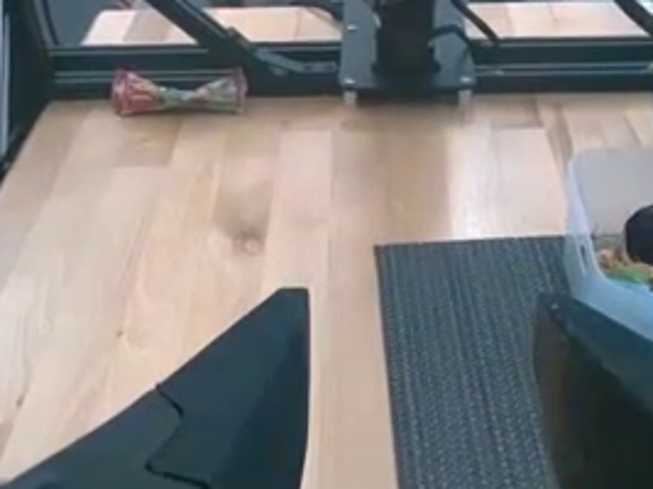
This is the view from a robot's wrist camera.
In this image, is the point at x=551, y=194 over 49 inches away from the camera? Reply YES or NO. NO
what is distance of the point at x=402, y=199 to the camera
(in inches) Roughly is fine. Somewhere near 25 inches.
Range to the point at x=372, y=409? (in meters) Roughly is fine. 0.48 meters.
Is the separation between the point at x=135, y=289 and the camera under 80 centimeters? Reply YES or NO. YES
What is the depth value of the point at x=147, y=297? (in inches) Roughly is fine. It's roughly 22 inches from the lens.
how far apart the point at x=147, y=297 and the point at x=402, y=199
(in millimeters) Close to 210 millimeters.
